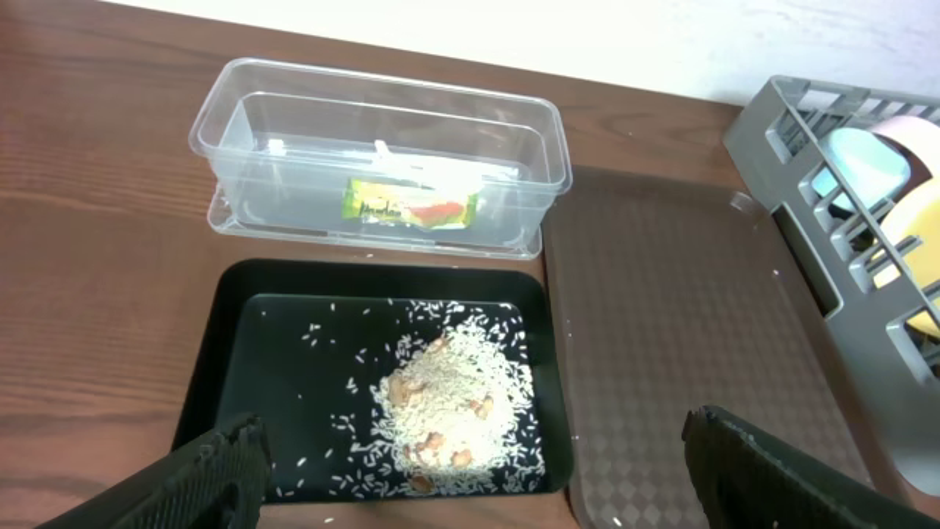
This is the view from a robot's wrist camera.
Prompt: From the tips of the fingers, how far forward along the approach axis is the black tray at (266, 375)?
Response: 9.0 inches.

Prompt: Please say if the black tray is on the left or right of the tool.
Response: Left.

